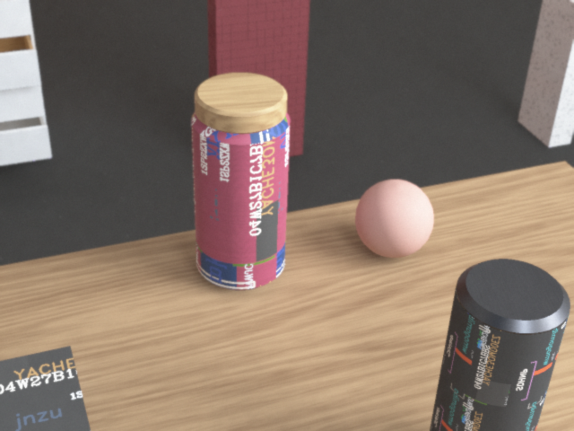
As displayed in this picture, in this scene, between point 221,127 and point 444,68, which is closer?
point 221,127

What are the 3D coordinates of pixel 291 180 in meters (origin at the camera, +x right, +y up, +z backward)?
(0.013, 0.092, -2.355)

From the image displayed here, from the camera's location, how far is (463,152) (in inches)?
98.63

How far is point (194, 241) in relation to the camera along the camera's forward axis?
0.658 m

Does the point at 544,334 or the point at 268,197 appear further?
the point at 268,197

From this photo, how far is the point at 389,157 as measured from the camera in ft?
8.099

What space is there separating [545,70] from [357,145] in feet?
1.864

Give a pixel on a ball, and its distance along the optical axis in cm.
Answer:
[394,218], 61.2 cm

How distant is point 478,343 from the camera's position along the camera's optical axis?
0.406 m

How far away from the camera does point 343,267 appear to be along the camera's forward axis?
63.8cm

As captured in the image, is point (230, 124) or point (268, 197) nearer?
point (230, 124)

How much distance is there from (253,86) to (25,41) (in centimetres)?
182.6

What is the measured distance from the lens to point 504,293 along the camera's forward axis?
410 mm

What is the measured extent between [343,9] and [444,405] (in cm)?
303.2

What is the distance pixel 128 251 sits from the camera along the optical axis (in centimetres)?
64.5

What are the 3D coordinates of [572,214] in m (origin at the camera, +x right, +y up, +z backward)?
(0.228, 0.001, -0.702)

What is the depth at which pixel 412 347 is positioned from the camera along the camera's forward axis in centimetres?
57.1

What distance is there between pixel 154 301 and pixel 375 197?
0.555ft
